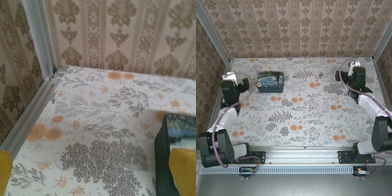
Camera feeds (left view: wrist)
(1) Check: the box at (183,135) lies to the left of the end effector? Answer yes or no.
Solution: no
